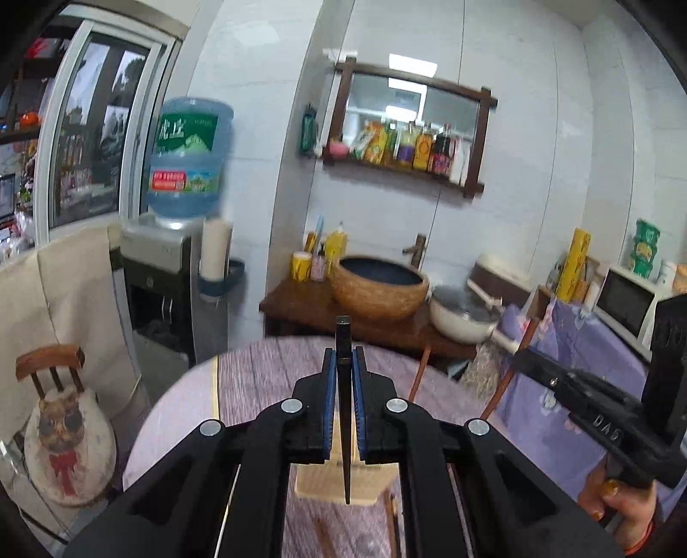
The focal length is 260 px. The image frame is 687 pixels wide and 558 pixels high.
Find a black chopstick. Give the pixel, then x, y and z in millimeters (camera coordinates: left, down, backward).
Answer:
(344, 412), at (0, 63, -122)

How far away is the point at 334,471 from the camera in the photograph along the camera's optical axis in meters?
0.267

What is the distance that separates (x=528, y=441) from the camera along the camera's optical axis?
0.669 meters

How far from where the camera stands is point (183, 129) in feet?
1.771

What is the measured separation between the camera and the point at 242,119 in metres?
0.727

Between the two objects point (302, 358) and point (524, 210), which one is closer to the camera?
point (302, 358)

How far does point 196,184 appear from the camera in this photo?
644mm

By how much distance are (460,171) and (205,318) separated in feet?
3.821

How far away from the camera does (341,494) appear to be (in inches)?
11.88

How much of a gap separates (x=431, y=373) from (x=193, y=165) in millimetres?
905

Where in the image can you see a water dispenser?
(189, 159)

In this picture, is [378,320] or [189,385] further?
[378,320]

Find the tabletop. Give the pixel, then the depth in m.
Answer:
(266, 378), 0.547 m

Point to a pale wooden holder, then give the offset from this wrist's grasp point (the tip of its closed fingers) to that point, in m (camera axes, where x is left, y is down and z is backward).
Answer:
(322, 480), offset (0.029, 0.220, -0.150)

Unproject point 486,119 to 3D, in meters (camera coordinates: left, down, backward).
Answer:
(-0.658, -0.778, -0.902)

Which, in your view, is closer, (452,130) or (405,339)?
(405,339)

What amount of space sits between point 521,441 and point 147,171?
1678 millimetres

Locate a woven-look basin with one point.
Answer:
[378, 288]

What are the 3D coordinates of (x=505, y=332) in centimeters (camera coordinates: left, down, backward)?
(-55.2, 15.2, -77.2)

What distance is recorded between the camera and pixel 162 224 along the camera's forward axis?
66.0 centimetres

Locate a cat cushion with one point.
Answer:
(64,446)

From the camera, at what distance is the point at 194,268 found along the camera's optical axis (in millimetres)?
688

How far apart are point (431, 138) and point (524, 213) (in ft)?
1.951
